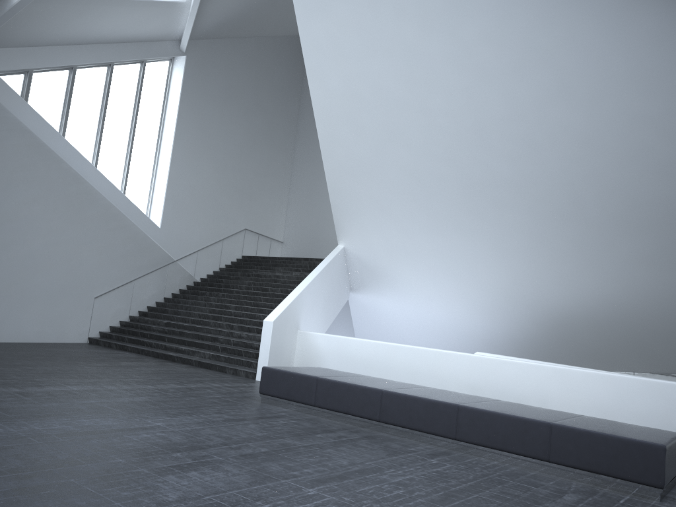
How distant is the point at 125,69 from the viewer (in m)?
17.9

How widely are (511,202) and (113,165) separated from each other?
1183 centimetres

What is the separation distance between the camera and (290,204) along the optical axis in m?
27.0

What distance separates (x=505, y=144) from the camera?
11374 millimetres

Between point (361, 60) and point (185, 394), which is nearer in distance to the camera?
point (185, 394)

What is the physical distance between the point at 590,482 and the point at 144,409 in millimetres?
5430

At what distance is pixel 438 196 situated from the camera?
13668mm

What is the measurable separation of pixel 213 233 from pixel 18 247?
27.0 feet

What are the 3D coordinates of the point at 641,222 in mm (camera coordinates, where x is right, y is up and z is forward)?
(5475, 566, 10566)

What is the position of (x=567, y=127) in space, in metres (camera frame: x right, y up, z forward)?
(4.01, 2.20, 10.24)

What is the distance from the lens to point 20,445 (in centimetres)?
528

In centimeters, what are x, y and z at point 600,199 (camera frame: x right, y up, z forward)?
(484, 99, 1081)

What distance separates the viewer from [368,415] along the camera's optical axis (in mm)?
8107

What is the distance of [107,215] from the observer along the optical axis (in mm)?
16751

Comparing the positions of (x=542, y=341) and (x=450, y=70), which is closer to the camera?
(x=450, y=70)

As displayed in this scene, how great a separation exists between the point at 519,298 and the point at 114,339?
1093cm

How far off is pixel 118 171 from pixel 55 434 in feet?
43.8

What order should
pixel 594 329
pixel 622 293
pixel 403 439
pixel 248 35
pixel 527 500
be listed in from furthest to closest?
1. pixel 248 35
2. pixel 594 329
3. pixel 622 293
4. pixel 403 439
5. pixel 527 500

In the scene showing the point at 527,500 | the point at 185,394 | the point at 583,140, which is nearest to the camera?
the point at 527,500

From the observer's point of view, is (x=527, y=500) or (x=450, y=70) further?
(x=450, y=70)

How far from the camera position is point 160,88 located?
1939 cm

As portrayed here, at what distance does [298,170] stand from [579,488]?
22.3 meters

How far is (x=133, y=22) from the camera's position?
1588 cm
